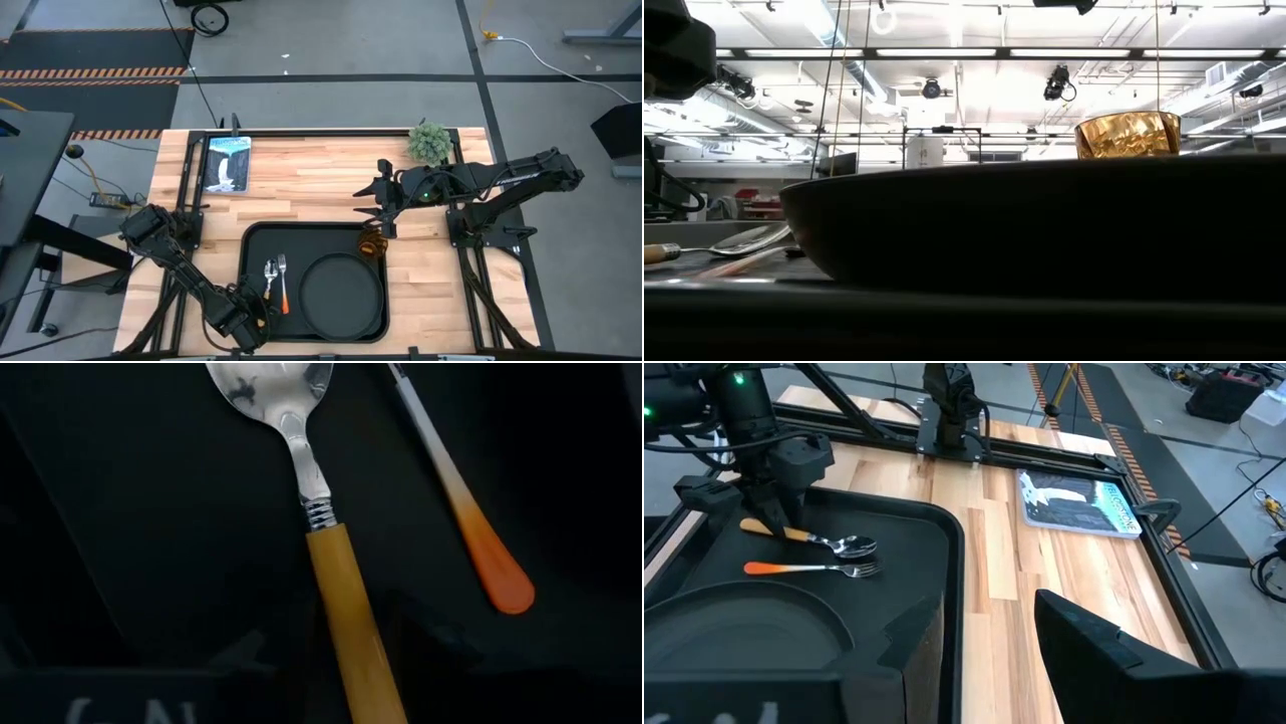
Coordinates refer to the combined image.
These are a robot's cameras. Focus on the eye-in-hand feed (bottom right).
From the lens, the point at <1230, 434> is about 2.97 m away.
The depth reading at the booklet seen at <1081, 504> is 0.61 m.
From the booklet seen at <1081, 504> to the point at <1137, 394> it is 3.29 m.
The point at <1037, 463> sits 0.65 m from the camera.
